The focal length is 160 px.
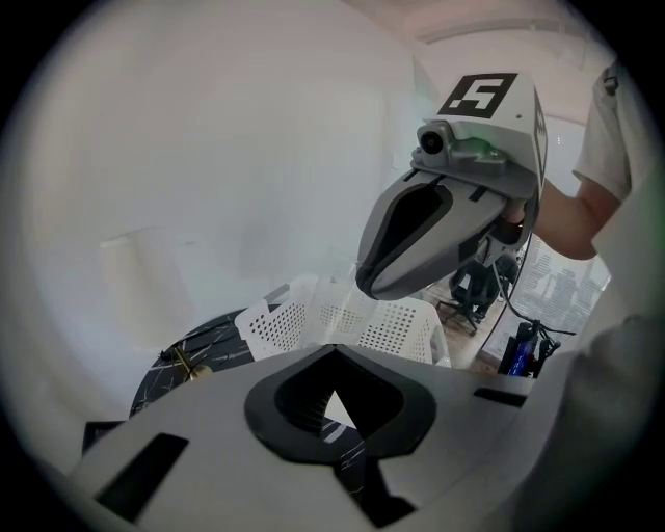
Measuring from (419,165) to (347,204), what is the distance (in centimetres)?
66.5

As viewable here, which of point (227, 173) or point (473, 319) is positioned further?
point (473, 319)

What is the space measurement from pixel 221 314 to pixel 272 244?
34.8 cm

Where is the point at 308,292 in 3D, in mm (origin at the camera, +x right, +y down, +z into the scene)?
(-74, 73, 452)

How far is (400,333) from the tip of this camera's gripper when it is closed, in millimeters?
346

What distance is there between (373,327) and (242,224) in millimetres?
537

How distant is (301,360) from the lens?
8.3 centimetres

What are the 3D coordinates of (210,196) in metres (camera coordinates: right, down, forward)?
(-0.388, -0.224, 0.396)

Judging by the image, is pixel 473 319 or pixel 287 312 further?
pixel 473 319

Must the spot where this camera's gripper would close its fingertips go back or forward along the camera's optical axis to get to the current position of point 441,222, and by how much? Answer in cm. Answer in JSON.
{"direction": "back", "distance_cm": 3.2}

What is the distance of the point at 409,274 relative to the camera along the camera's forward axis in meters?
0.08

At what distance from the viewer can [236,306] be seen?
0.56m

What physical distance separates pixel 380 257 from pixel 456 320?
214.7cm

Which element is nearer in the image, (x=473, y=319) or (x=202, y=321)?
(x=202, y=321)

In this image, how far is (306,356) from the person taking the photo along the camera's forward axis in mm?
88

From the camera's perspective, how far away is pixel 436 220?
8.0 cm

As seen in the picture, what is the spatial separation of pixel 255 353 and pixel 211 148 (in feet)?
1.93

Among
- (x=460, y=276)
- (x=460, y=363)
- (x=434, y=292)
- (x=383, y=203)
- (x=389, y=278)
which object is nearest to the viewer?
(x=389, y=278)

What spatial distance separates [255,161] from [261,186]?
8.9 centimetres

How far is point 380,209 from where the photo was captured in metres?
0.12

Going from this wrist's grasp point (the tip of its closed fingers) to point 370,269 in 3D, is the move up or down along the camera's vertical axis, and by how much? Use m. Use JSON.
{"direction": "up", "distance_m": 0.052}

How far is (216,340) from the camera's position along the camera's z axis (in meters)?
0.41

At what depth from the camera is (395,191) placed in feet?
0.39

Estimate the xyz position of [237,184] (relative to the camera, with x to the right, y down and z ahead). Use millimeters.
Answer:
(-316, -275, 434)

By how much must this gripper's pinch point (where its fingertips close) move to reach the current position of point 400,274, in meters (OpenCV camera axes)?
(0.029, -0.049, -0.027)

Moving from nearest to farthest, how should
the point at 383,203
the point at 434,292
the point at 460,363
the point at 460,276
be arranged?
the point at 383,203 → the point at 460,363 → the point at 460,276 → the point at 434,292

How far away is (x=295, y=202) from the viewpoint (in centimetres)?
58.1
